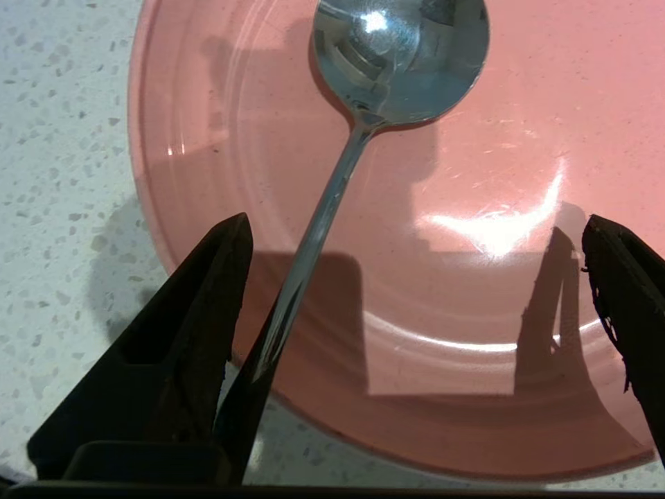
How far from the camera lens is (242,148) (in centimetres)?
13.9

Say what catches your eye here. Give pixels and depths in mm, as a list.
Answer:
- silver spoon (402, 62): 125 mm
- pink plate (622, 138): 129 mm

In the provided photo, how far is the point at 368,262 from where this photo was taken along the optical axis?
0.133 meters

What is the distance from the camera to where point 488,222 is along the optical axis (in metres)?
0.131

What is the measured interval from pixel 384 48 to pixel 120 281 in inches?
4.23

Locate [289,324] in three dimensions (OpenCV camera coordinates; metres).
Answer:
(-0.012, 0.020, 0.125)

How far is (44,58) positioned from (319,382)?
0.463 ft

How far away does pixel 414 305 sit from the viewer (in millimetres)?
131

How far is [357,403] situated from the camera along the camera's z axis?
0.119m

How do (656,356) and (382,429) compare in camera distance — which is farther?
(382,429)

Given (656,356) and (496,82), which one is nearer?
(656,356)

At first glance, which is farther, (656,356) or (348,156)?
(348,156)

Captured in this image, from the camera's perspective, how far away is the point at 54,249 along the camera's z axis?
153 mm

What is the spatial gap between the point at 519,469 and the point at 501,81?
0.109 meters

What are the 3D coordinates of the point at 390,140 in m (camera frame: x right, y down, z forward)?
(0.017, -0.033, 0.136)

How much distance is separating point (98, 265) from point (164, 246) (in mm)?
43

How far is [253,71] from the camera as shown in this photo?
0.465 feet

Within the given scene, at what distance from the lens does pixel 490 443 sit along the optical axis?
0.113m
